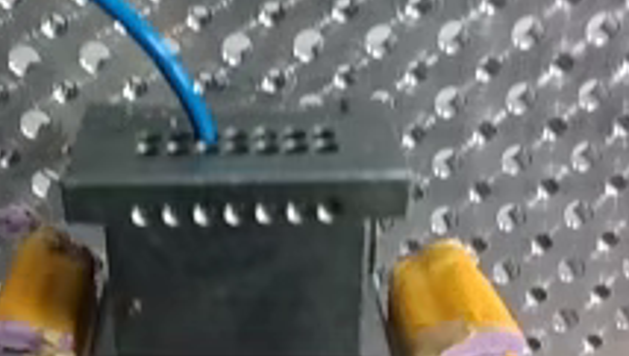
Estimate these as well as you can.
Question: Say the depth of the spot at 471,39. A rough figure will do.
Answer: 248 millimeters

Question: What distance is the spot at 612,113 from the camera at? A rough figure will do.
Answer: 262 millimeters

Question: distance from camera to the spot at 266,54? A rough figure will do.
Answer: 245 millimeters

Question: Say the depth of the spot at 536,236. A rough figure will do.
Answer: 281 millimeters

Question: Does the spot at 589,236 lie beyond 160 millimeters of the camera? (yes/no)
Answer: yes

